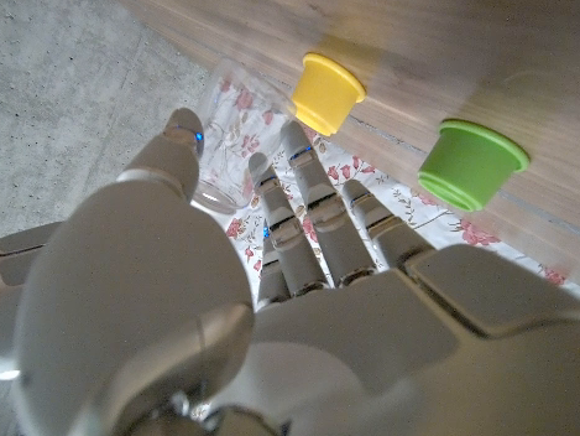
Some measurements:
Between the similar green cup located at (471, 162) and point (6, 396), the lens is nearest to the similar green cup located at (471, 162).
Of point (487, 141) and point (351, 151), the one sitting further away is point (351, 151).
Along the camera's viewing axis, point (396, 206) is 528 mm out.
